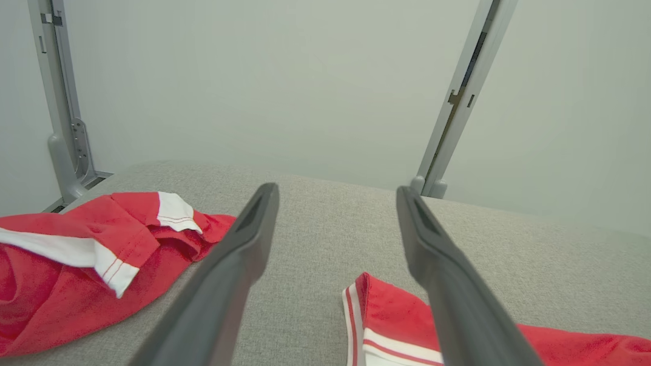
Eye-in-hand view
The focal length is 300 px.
Operator: Let me know the depth of point [607, 155]. (in centimetres) Digits only.
Robot: 83.7
Operator: What's the distance from my viewpoint to point [533, 173] in centimetres? Digits only.
Robot: 87.1
Operator: Given point [159, 139] and point [20, 181], return the one closer to the camera.
Robot: point [20, 181]
Operator: From where this photo was taken, how far away is point [44, 298] in centimetres? Digits only.
Robot: 20.0
Operator: Looking at this photo, what's the depth of point [196, 73] in centimetres? Digits only.
Robot: 74.7
